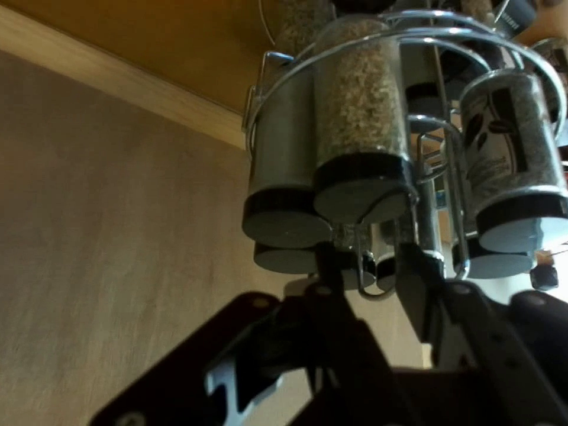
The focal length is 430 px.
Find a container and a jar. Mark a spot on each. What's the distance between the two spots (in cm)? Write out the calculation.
Container: pixel (362, 181), depth: about 16.4 cm
Jar: pixel (284, 223), depth: about 19.9 cm
Gap across the image: about 3.5 cm
Depth gap = 19.9 - 16.4 = 3.5 cm
Straight-line distance = sqrt(gap across the image^2 + depth gap^2) = sqrt(3.5^2 + 3.5^2) = 4.9 cm
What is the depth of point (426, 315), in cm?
14.0
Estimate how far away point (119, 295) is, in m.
0.36
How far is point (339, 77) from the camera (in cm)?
18.4
